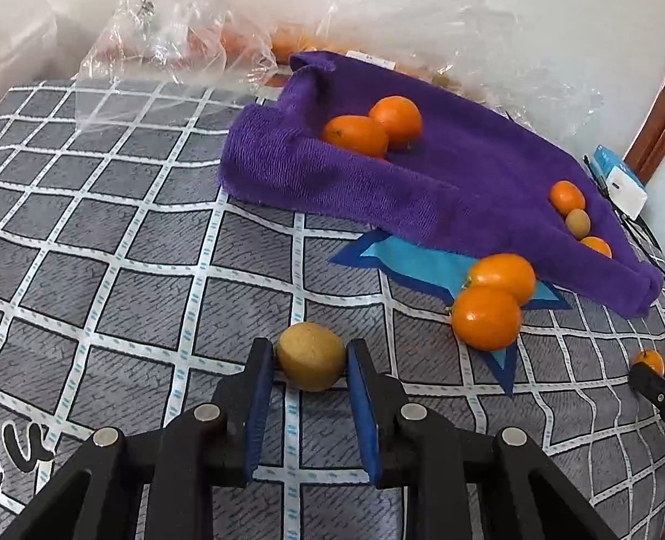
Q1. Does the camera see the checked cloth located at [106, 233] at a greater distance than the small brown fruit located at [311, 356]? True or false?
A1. True

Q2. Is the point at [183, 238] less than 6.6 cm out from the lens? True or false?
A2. False

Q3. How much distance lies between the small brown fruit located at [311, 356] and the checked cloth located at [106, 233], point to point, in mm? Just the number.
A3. 114

